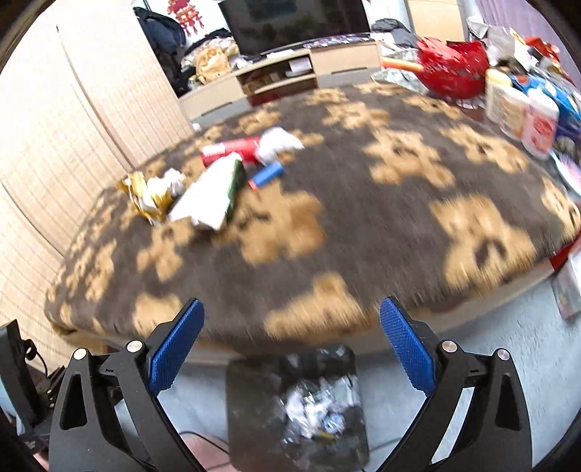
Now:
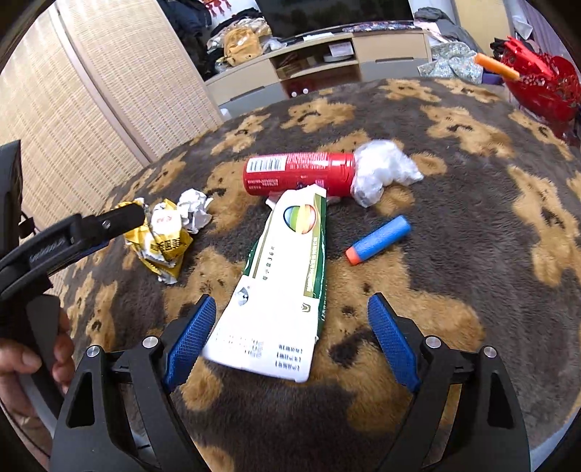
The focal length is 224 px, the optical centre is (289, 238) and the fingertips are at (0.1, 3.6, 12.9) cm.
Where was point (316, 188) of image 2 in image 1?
[236, 156]
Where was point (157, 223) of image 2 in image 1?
[151, 185]
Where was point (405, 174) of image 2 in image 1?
[291, 146]
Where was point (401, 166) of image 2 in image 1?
[288, 142]
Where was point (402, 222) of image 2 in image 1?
[279, 165]
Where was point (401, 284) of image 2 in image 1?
[277, 194]
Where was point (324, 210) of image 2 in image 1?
[238, 164]
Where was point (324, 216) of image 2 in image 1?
[237, 166]
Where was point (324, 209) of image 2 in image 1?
[238, 164]
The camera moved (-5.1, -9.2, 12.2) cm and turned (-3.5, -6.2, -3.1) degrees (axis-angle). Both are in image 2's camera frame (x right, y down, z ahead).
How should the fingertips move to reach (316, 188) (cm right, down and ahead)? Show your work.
In image 1: (236, 156)
Lens distortion: too large to triangulate
Estimated depth ~ 15.2 cm
Right of the camera = (x - centre x) * depth / focal length = (316 - 289) * 15.2 / 224 = 1.8 cm
Down from the camera = (y - centre y) * depth / focal length = (188 - 238) * 15.2 / 224 = -3.4 cm
Offset = (right, down, depth) - fingertips = (1.8, -3.4, 15.2) - (0.1, 3.6, 12.9) = (1.7, -7.0, 2.3) cm
Would closing now pinch that exact spot? no
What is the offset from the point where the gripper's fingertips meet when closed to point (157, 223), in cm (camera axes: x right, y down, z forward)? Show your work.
In image 1: (151, 185)
Lens distortion: too large to triangulate
Estimated depth ~ 17.6 cm
Right of the camera ~ -11.9 cm
Down from the camera ~ -1.4 cm
Offset = (right, down, depth) - fingertips = (-11.9, -1.4, 17.6) - (0.1, 3.6, 12.9) = (-12.0, -5.0, 4.7) cm
Would closing now pinch that exact spot? no
